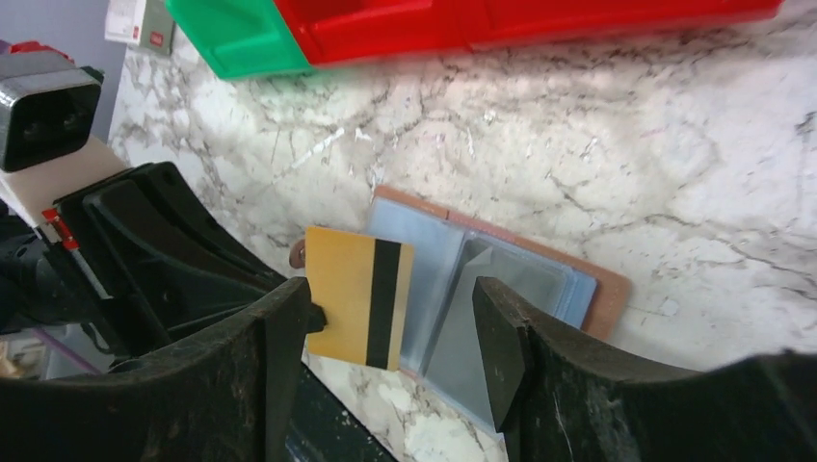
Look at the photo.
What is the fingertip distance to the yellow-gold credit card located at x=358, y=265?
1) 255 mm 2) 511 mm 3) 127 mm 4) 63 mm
4
